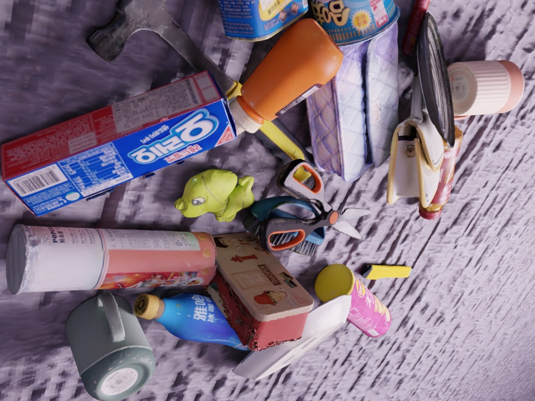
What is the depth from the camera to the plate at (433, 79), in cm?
68.2
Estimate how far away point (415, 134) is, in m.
0.689
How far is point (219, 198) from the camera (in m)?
0.621
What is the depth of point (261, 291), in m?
0.625
